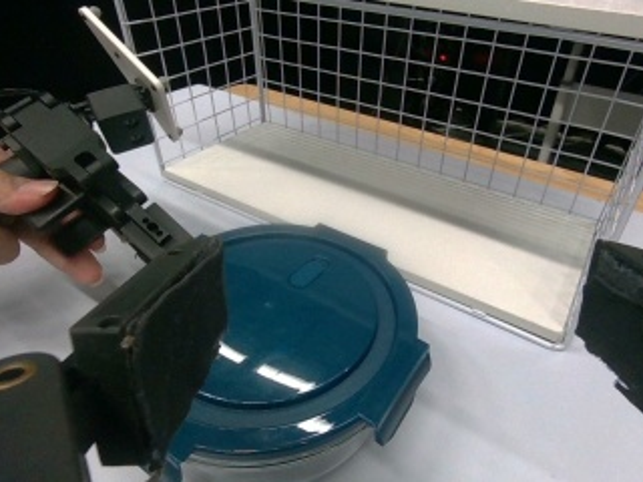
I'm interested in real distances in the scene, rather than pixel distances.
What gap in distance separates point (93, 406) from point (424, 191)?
378 mm

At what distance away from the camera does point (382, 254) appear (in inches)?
10.11

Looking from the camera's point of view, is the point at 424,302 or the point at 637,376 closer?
the point at 637,376

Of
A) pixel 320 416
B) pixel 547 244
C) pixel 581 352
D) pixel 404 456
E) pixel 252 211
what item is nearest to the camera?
pixel 320 416

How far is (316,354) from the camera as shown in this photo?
0.196 metres

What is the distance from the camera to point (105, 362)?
6.5 cm

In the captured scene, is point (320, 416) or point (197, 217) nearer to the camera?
point (320, 416)

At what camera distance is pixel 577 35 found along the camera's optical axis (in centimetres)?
19.2

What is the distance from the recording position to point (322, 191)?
41.6 cm

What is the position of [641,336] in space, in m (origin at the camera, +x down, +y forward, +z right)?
(0.017, 0.072, 0.057)

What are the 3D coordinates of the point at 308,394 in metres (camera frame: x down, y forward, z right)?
(0.063, 0.181, -0.005)

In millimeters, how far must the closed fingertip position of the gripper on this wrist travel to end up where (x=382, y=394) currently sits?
92

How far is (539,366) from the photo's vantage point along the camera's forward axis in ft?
0.885

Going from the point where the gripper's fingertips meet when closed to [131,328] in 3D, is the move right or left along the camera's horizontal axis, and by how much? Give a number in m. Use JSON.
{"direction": "left", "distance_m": 0.046}

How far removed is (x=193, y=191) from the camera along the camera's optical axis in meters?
0.442

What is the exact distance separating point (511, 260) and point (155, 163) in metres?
0.379

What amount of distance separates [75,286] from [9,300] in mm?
42

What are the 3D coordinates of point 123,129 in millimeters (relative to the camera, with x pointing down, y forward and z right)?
(-71, 290, -126)

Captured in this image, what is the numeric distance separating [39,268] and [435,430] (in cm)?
31.5

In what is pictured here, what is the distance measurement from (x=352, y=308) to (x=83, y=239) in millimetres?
170

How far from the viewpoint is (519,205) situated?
15.46 inches

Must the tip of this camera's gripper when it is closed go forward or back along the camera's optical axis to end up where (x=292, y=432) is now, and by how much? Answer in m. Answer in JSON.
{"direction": "forward", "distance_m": 0.060}

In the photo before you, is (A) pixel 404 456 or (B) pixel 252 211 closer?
(A) pixel 404 456

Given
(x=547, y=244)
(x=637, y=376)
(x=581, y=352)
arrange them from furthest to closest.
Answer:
1. (x=547, y=244)
2. (x=581, y=352)
3. (x=637, y=376)

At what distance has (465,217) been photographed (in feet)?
1.241

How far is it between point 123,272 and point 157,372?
307 mm

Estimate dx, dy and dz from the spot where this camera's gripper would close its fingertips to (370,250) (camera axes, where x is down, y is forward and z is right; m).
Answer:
(-0.001, 0.146, 0.011)
